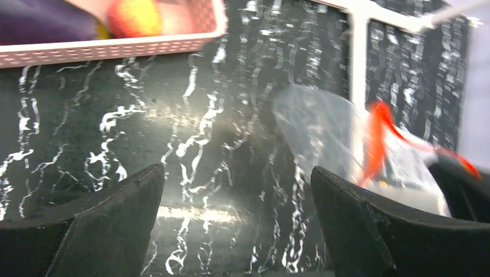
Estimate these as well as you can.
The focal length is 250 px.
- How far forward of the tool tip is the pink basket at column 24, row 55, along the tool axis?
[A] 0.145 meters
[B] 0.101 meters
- A
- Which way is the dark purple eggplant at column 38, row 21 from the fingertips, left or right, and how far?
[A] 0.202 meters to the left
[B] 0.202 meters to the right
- A
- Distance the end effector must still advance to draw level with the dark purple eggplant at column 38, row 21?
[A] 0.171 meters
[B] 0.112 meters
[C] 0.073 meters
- A
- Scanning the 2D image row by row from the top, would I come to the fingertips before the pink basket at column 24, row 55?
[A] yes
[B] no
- B
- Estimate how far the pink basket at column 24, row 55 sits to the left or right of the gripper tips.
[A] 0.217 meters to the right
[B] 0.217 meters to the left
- B
